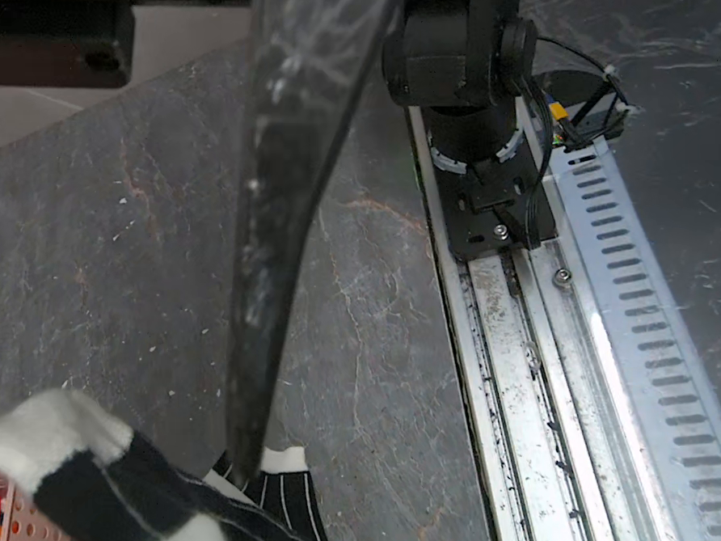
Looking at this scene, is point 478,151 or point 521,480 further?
point 478,151

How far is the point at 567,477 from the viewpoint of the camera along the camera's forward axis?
360mm

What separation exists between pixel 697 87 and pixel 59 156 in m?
0.67

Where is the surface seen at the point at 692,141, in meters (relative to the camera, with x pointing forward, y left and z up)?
(0.440, -0.218, 0.082)

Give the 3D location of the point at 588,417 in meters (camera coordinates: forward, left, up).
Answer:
(0.374, -0.133, -0.085)

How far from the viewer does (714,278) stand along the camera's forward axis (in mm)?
394

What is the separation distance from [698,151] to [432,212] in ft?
0.57

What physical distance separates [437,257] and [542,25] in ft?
0.73

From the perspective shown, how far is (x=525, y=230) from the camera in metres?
0.42

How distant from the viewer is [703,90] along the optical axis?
17.93 inches

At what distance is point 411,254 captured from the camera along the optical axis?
0.46 m

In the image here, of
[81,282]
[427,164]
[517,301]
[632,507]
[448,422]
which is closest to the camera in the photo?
[632,507]

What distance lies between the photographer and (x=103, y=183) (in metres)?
0.61

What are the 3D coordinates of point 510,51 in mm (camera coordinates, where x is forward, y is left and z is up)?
(377, -88, 128)

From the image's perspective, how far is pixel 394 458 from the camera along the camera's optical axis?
0.39m

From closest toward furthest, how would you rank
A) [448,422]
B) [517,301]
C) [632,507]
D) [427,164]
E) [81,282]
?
[632,507] < [448,422] < [517,301] < [427,164] < [81,282]

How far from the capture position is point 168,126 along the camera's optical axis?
624mm

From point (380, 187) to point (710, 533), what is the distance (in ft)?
1.00

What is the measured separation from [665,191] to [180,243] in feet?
1.30

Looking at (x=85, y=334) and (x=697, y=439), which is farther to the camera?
(x=85, y=334)

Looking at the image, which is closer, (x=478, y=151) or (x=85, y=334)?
(x=478, y=151)

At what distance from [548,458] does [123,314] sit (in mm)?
382

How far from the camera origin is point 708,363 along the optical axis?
0.37 meters
